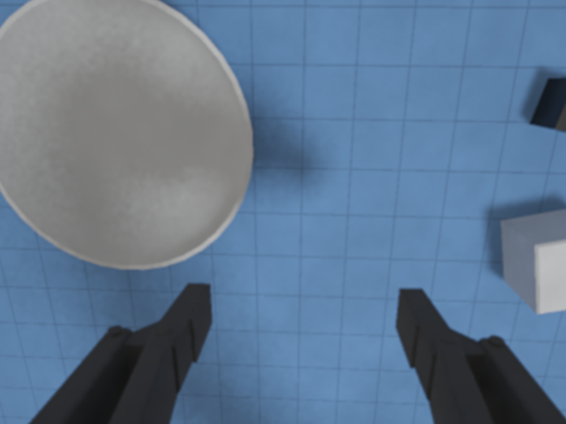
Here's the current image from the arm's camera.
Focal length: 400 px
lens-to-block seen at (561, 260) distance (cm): 23.4
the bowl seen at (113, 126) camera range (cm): 27.4
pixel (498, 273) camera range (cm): 29.1
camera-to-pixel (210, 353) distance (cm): 32.9
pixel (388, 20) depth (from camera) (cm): 24.6
